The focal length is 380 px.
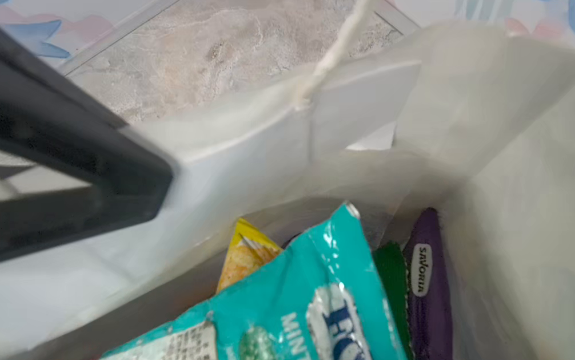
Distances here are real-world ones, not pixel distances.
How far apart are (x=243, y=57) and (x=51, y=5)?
22.2cm

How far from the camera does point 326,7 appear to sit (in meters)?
0.467

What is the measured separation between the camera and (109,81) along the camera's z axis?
0.435 metres

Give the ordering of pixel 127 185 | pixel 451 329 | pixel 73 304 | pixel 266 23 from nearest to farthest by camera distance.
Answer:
pixel 127 185
pixel 73 304
pixel 451 329
pixel 266 23

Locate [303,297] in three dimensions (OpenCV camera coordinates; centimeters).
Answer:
(0.4, 2.7, 9.2)

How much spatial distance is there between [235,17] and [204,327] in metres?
0.422

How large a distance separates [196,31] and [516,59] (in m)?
0.425

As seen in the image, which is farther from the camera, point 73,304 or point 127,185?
point 73,304

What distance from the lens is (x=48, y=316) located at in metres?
0.114

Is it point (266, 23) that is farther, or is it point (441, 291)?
point (266, 23)

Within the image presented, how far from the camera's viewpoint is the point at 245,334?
0.317 ft

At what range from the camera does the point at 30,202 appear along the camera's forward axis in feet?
0.276

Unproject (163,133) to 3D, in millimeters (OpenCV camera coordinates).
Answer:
(-28, -9, 90)

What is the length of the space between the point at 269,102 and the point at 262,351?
0.187 feet

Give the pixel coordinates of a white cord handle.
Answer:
(360, 2)

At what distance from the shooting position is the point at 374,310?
0.086 meters

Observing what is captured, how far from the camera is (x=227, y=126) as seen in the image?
0.305 feet

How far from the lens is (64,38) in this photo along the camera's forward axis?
19.43 inches
